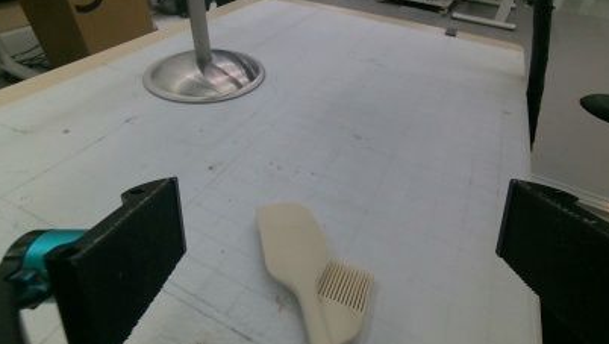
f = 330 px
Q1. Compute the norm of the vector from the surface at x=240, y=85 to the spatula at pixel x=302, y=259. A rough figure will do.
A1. It's about 26 cm.

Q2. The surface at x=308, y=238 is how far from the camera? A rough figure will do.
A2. It's roughly 22 cm from the lens.

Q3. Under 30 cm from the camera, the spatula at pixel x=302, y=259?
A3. Yep

